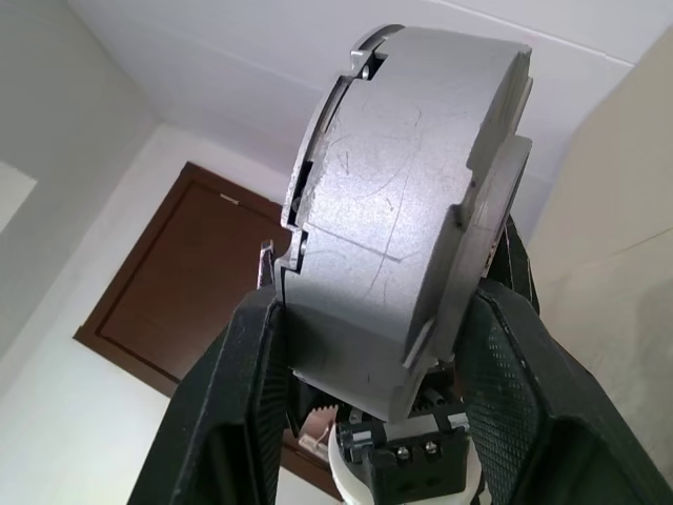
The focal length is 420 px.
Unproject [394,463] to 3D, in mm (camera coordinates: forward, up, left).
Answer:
(141, -72, -22)

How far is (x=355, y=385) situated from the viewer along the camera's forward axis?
0.283 feet

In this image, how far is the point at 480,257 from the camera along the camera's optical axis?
8.3 centimetres

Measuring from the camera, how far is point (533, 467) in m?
0.063

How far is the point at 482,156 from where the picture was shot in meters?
0.081

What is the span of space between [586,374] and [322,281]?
0.154ft

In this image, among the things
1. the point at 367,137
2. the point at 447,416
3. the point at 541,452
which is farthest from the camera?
the point at 447,416

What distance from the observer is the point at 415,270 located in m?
0.074

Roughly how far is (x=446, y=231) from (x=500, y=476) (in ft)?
0.144

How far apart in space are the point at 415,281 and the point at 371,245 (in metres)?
0.011

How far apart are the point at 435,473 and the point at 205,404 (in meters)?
0.119

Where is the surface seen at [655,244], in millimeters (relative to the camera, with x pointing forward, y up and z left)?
(305, 5, -241)

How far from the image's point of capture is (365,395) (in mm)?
86

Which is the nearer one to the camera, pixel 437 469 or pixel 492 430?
pixel 492 430

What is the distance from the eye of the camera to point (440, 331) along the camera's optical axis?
84 millimetres

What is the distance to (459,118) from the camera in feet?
0.255

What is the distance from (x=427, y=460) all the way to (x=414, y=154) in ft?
0.376

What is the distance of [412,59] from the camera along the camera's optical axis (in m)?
0.086

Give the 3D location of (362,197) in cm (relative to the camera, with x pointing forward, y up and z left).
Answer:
(8.0, 1.1, -0.6)

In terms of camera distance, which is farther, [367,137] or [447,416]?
[447,416]

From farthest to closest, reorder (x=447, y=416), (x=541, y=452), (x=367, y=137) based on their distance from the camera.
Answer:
1. (x=447, y=416)
2. (x=367, y=137)
3. (x=541, y=452)

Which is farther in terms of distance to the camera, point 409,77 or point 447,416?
point 447,416

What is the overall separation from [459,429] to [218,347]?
0.341 feet
